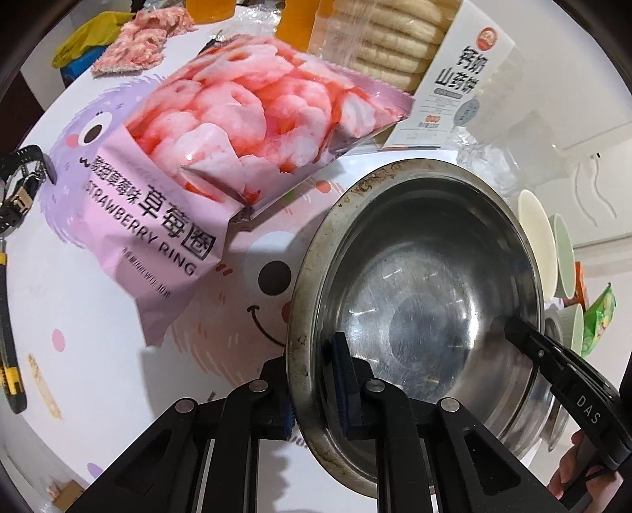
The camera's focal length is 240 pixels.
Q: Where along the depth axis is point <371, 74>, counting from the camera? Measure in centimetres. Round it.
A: 11
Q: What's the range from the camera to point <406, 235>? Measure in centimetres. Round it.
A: 13
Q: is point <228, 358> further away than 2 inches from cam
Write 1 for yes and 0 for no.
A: 1
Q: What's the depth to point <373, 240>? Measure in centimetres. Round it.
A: 12
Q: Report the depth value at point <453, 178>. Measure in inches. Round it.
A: 4
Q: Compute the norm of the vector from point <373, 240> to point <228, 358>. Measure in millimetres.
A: 106
